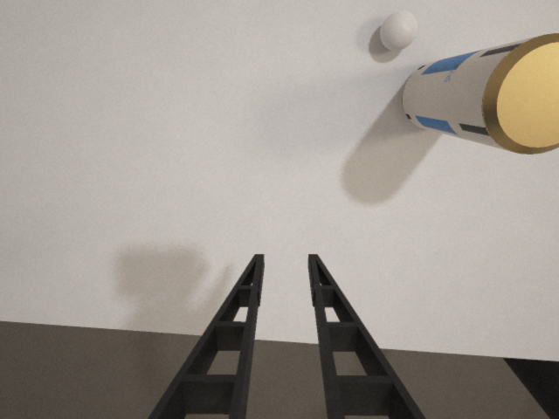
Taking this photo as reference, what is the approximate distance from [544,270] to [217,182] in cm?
32.5

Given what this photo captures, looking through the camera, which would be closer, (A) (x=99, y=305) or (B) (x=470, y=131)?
(B) (x=470, y=131)

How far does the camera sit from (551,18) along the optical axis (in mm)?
256

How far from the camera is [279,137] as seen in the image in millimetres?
294

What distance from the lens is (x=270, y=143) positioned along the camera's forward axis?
0.296 meters

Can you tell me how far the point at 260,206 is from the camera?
316 mm

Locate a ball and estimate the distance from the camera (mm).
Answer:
(398,30), 240 mm

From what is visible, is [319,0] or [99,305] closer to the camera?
[319,0]

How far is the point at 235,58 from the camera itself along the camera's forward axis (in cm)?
27.5

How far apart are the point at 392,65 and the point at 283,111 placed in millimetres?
95

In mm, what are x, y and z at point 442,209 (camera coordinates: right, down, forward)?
(150, 0, 309)

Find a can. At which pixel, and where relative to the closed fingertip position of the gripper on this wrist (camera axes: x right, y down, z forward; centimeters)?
(492,96), offset (9.4, -7.3, 1.6)

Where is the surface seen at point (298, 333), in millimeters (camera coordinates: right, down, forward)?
(20, 134, 361)

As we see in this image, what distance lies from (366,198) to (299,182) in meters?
0.064

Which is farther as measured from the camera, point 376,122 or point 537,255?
point 537,255

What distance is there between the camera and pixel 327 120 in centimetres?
28.8

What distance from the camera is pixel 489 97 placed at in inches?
6.06

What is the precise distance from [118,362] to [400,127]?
126.7 centimetres

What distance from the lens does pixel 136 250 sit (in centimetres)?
33.7
